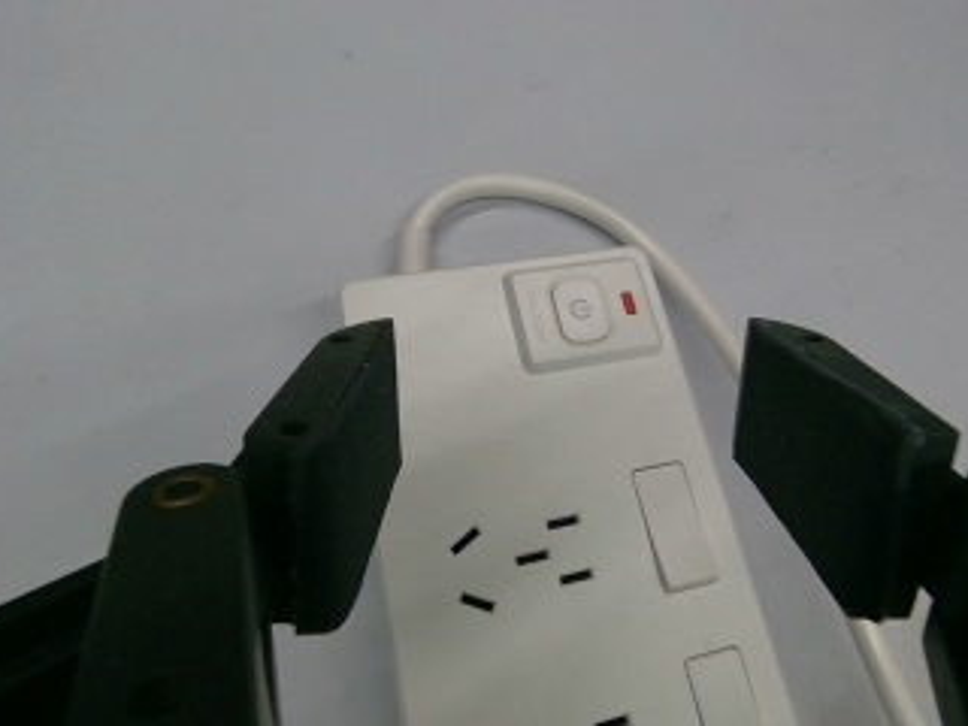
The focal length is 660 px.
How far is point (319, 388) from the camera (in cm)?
8.4
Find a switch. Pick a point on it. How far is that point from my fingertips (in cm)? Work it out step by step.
Where the fingertips would meet: pixel (585, 375), depth ≈ 11.2 cm
Switch: pixel (579, 310), depth ≈ 17.0 cm
Forward = object depth - fingertip depth = 17.0 - 11.2 = 5.8 cm
Right of the fingertips ≈ 0.4 cm
Down from the fingertips ≈ -1.6 cm
Distance = sqrt(forward^2 + right^2 + down^2) = sqrt(5.8^2 + 0.4^2 + (-1.6)^2) = 6.0 cm
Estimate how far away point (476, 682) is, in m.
0.140
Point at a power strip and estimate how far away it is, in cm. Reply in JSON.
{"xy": [567, 512], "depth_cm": 15.4}
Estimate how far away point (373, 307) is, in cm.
16.6
